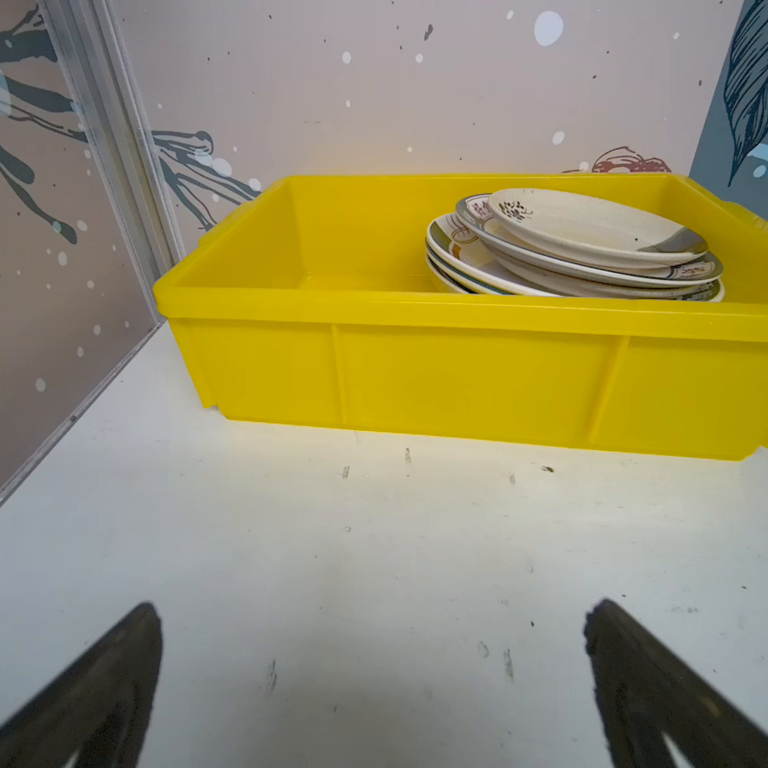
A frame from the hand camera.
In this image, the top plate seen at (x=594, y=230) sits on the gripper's right.
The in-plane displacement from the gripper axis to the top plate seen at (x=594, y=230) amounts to 185 mm to the right and 28 mm up.
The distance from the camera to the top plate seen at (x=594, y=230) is 351 mm.
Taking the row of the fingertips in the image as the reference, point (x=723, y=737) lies below it.
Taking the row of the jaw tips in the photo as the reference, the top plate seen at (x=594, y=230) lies above it.
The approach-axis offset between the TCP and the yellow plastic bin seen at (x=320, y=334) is 163 mm.
